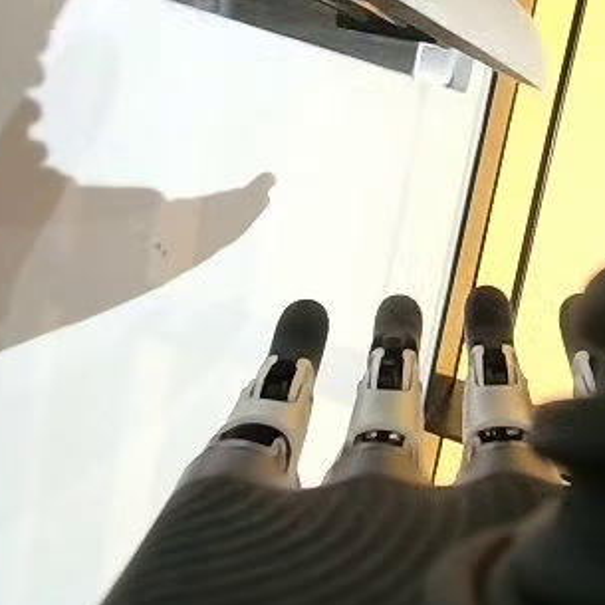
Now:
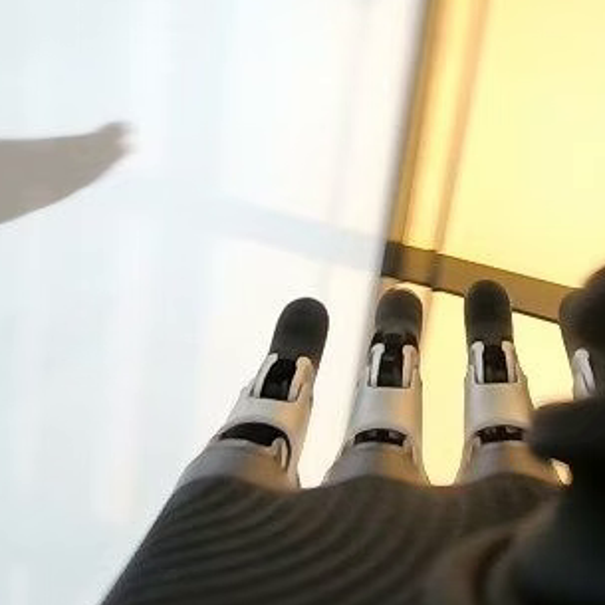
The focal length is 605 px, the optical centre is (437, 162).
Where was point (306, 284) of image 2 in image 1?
hidden
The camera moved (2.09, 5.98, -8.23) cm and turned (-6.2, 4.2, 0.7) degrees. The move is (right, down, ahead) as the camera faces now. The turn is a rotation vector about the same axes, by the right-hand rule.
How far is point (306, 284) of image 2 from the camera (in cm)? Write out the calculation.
Match in image 1: hidden, so can't triangulate
Depth by eye ≈ 44.8 cm
